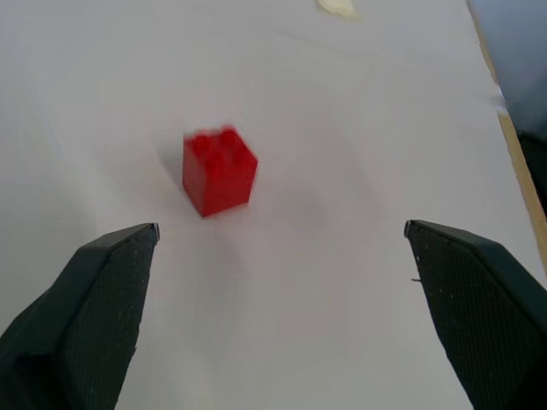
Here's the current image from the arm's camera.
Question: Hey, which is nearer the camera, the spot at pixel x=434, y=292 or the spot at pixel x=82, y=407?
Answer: the spot at pixel x=82, y=407

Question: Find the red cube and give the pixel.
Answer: x=217, y=170

